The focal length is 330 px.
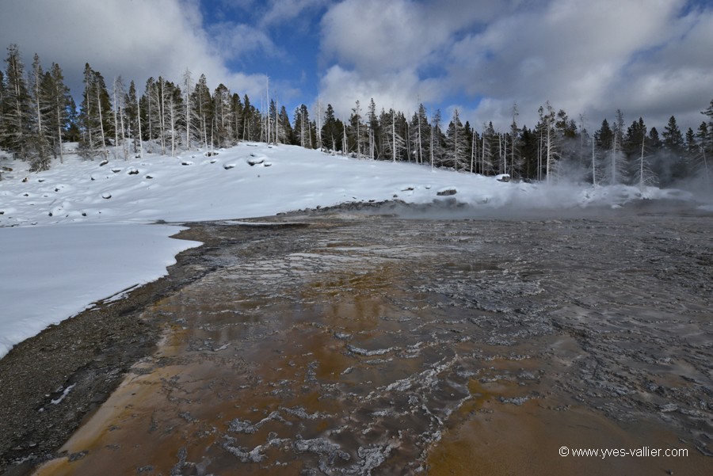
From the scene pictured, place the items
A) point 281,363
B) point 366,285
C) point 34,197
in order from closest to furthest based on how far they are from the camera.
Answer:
1. point 281,363
2. point 366,285
3. point 34,197

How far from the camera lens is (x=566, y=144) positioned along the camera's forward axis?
51969mm

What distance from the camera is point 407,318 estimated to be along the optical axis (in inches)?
196

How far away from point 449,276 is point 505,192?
1135 inches

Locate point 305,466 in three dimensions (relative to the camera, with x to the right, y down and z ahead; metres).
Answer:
(-0.37, 1.64, 2.35)

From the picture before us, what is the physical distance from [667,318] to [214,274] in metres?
8.51

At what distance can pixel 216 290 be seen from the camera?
6.60m

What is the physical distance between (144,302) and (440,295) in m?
5.31

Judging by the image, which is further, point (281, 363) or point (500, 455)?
point (281, 363)

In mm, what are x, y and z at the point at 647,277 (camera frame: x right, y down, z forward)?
(5932, 807, 6656)

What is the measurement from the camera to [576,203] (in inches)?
1224

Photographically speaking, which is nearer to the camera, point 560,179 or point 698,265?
point 698,265

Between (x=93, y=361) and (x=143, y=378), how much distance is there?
850 millimetres

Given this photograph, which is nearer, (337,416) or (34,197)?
(337,416)

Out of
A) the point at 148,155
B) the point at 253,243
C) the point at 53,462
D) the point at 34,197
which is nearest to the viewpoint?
the point at 53,462

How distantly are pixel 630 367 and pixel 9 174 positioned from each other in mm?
51726

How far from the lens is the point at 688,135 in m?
51.7

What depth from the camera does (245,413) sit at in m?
2.92

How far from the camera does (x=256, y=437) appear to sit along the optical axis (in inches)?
103

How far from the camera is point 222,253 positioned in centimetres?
1082

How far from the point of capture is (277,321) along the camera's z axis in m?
5.00

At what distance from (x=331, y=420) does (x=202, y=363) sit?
186 cm

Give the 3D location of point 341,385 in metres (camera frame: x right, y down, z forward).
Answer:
(-0.16, 1.50, 3.32)
